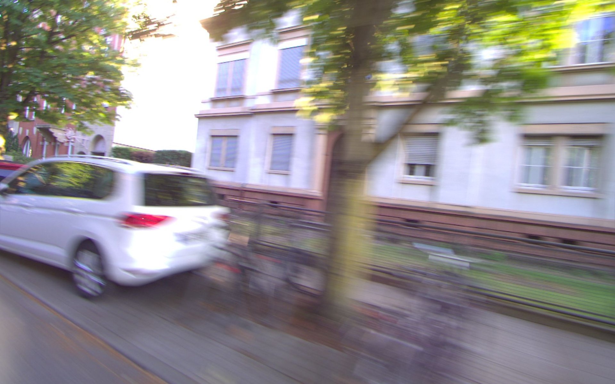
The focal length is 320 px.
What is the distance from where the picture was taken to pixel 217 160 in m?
16.3

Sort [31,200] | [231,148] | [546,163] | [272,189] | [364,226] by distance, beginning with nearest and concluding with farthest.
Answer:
1. [364,226]
2. [31,200]
3. [546,163]
4. [272,189]
5. [231,148]

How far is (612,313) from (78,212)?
7.40m

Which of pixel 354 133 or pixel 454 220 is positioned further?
pixel 454 220

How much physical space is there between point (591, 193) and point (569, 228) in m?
1.19

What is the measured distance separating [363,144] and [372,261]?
2.98 meters

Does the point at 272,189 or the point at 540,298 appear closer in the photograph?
the point at 540,298

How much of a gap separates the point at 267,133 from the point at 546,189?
10460 mm

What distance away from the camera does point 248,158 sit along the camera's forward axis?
15.2 metres

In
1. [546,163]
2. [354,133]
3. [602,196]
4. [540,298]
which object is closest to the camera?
[354,133]

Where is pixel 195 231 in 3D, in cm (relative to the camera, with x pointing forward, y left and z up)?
(414, 148, -39)

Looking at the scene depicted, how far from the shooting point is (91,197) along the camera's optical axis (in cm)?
379

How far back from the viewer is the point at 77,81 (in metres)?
10.3

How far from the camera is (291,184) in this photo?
13.5 metres

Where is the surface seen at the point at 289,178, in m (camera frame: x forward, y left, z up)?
(13.53, 0.82, 0.91)

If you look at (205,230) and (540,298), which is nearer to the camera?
(205,230)

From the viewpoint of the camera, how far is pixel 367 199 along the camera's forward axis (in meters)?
3.68

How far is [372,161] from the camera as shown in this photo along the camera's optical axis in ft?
11.8

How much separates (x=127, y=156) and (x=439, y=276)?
773 inches

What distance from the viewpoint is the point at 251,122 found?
15.2 meters

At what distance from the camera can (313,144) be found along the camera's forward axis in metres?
13.0

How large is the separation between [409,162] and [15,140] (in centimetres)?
3293

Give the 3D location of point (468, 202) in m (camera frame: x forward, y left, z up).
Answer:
(9.97, -5.02, -0.06)
